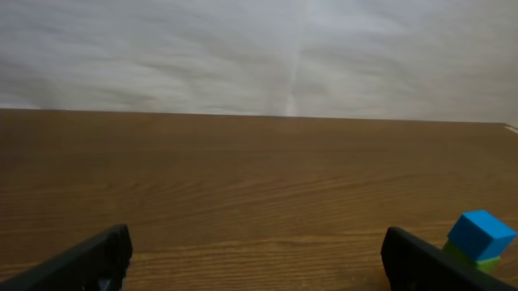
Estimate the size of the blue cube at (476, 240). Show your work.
True span ~ 3.7 cm
Opposite edges: (467, 254), (494, 217)
Span in the image = sqrt((494 - 467)**2 + (254 - 217)**2) = 46 px
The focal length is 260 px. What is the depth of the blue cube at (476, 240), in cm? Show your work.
Depth = focal length * true span / span in the image = 260 * 3.7 / 46 = 20.9 cm
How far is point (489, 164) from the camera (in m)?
0.59
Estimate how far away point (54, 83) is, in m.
0.53
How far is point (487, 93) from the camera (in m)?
0.79
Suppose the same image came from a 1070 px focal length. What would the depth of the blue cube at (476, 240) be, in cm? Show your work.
Depth = focal length * true span / span in the image = 1070 * 3.7 / 46 = 86.1 cm
